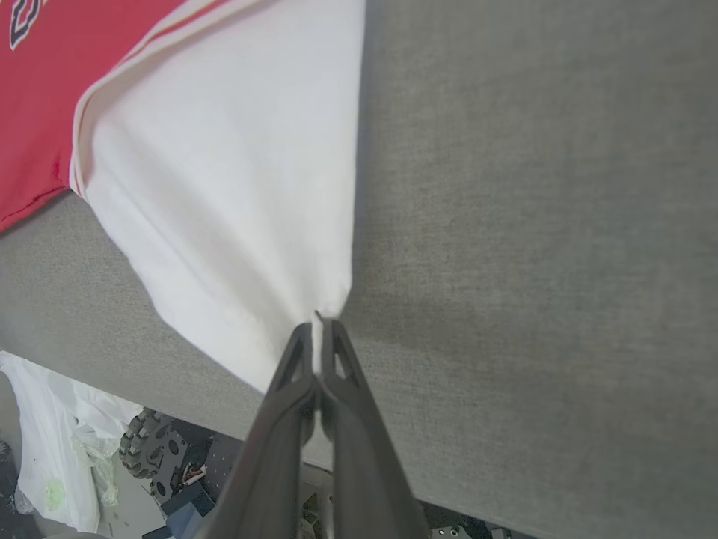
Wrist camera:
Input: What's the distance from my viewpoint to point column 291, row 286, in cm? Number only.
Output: 12.6
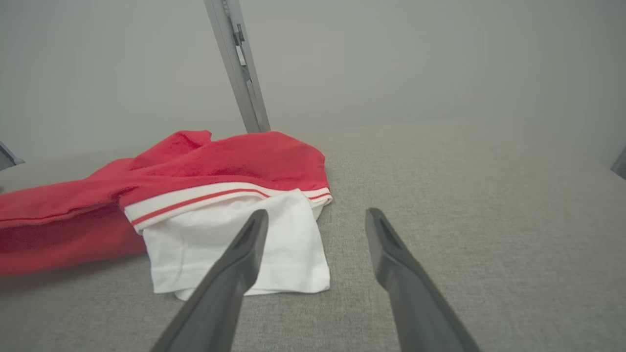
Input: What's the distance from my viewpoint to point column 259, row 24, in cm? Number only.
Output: 53.2
